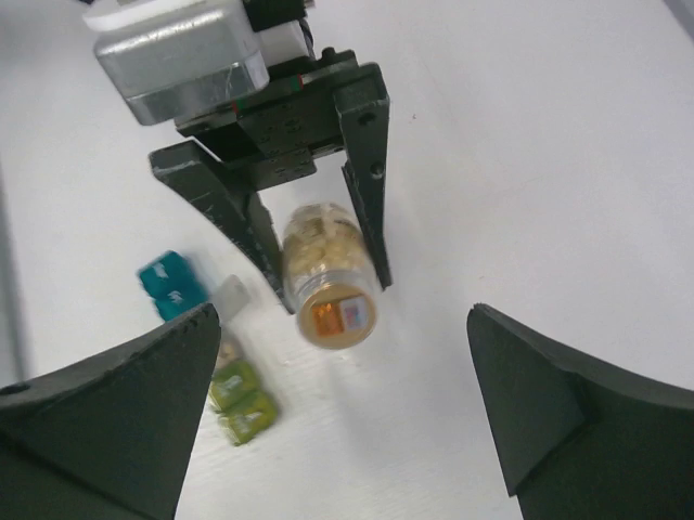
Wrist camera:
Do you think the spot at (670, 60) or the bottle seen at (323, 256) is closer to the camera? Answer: the bottle seen at (323, 256)
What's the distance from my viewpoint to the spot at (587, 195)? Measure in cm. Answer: roughly 38.3 cm
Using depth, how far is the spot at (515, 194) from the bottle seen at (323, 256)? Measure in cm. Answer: roughly 24.9 cm
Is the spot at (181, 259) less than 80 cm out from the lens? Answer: yep
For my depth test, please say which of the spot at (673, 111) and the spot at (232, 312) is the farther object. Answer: the spot at (673, 111)
